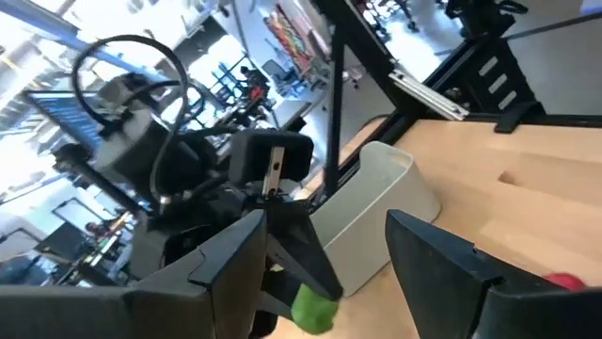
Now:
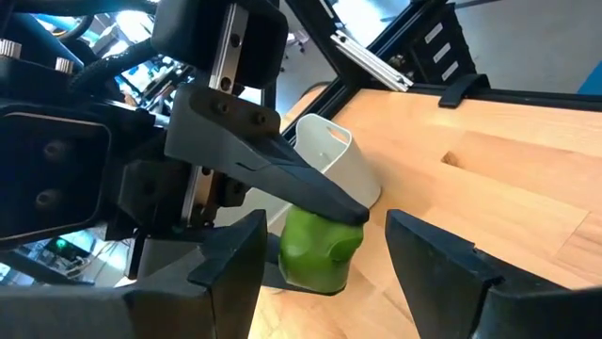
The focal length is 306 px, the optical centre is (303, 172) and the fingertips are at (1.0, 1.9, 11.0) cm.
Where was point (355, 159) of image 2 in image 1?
[415, 179]
